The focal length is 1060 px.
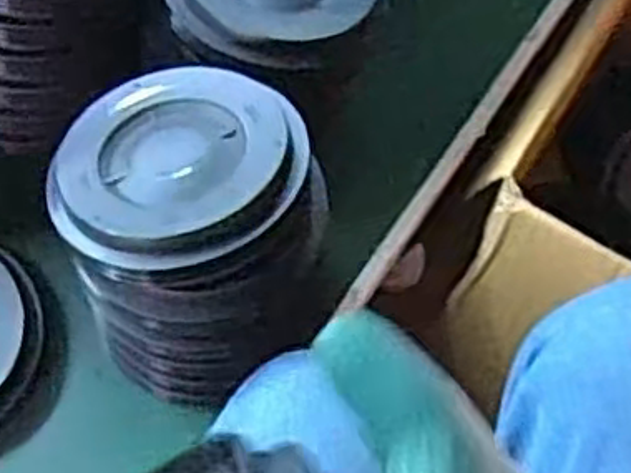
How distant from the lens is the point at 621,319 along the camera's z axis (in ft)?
1.508

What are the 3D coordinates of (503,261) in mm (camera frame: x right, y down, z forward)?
(103, 14, 611)

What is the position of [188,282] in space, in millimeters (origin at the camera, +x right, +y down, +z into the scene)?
(-61, 22, 507)

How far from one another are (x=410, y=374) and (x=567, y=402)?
0.226 meters

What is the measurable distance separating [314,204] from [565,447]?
155 millimetres

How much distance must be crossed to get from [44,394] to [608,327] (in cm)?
28.7

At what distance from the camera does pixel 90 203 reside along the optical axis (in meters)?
0.476

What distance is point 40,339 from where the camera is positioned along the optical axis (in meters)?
0.561

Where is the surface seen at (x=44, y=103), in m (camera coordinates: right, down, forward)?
(-0.156, -0.077, 0.599)

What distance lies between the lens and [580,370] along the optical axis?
0.458 metres

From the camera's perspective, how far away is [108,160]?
0.491m

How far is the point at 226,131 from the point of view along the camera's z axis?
1.620 feet

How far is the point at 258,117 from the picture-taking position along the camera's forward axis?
0.496 m

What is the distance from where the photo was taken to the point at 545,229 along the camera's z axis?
0.599 metres

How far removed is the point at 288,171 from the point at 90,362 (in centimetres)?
17.2

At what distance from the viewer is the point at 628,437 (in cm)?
43.8

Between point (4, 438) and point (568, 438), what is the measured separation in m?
0.281

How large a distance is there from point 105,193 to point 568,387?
0.712ft
